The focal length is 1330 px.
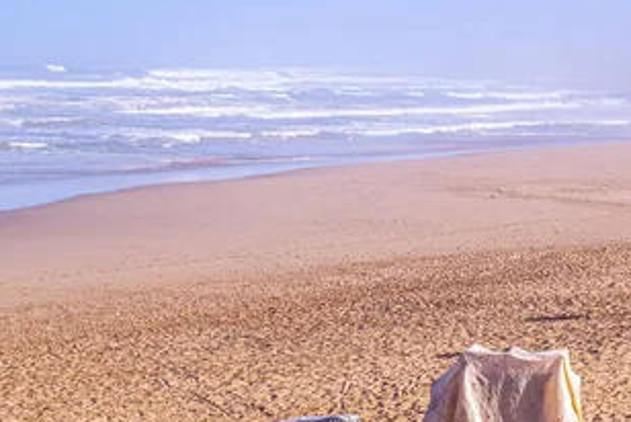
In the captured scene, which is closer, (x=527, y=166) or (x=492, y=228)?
(x=492, y=228)

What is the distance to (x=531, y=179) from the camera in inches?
1428

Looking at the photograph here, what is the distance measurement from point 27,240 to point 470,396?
1655 cm

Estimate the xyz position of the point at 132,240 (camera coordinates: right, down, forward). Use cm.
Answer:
(-360, 58, 2630)

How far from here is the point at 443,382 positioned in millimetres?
11194

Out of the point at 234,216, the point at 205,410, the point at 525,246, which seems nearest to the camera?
the point at 205,410

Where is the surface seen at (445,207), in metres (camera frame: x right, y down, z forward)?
(3.00, -0.07, 30.57)

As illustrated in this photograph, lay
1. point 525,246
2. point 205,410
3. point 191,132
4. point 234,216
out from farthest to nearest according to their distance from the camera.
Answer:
point 191,132
point 234,216
point 525,246
point 205,410

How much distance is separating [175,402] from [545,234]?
1406cm

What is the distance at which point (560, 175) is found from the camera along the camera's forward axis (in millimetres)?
37252

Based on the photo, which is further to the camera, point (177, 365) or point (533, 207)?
point (533, 207)

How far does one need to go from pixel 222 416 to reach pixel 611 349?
4.59 m

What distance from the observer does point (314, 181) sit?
36151 millimetres

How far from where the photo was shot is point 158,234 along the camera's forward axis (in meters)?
27.0

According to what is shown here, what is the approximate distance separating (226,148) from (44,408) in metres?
34.1

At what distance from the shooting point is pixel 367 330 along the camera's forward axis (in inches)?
669

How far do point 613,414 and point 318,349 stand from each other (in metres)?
4.72

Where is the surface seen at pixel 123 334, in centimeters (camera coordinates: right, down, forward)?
(-251, 163, 1766)

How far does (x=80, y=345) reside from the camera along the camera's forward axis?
55.9 ft

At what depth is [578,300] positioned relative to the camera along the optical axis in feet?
60.8

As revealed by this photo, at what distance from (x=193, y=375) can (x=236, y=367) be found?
0.53 metres

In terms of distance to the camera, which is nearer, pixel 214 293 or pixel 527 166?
pixel 214 293

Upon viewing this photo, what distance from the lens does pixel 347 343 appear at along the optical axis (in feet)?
53.3
